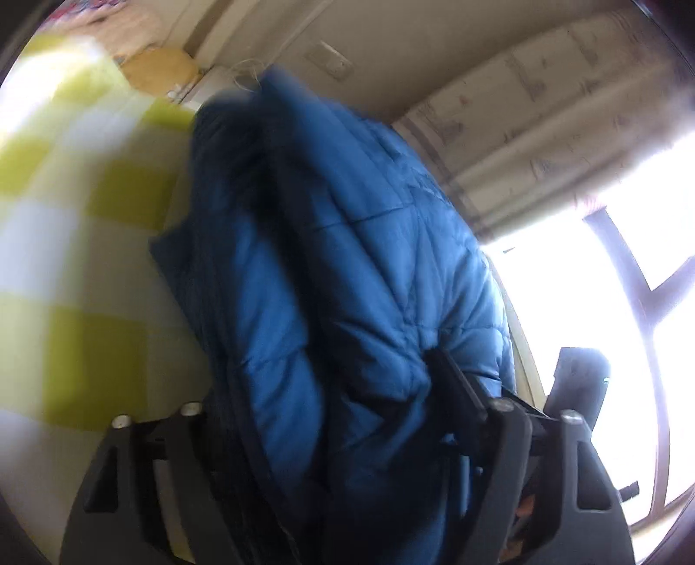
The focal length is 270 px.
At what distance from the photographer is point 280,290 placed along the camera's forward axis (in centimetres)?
8.4

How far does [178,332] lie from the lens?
0.108 metres

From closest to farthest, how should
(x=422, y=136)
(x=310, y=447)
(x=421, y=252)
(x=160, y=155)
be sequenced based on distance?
(x=310, y=447) → (x=421, y=252) → (x=160, y=155) → (x=422, y=136)

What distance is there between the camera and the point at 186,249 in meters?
0.114

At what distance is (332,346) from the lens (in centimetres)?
8.4

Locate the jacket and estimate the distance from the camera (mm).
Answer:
[348, 270], 82 mm

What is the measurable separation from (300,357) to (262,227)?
1.74 inches

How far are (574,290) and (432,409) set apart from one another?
43.13 inches

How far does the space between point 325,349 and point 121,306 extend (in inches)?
3.80

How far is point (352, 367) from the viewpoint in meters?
0.083

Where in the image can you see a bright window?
(578, 296)

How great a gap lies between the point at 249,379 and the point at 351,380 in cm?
3.2

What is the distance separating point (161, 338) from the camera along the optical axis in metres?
0.100

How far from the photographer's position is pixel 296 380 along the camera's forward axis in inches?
3.11

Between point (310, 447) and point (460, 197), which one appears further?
point (460, 197)

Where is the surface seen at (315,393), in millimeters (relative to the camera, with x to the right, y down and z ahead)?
(-10, 34, 81)

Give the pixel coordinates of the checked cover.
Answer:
(100,244)

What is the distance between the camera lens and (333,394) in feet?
0.272

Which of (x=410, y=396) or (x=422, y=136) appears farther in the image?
(x=422, y=136)

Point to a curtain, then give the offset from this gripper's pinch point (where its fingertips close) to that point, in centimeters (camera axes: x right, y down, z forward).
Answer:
(539, 117), offset (58.7, -55.2, 40.2)

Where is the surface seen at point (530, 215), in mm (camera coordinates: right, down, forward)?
(404, -159, 476)
